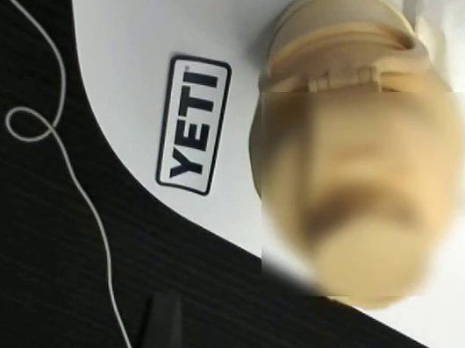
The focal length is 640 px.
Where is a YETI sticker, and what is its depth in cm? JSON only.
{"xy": [195, 124], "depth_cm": 46.6}
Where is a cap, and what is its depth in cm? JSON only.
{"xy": [372, 260], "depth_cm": 21.3}
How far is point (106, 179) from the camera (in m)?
1.275
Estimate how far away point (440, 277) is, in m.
0.522
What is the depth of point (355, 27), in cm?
26.3
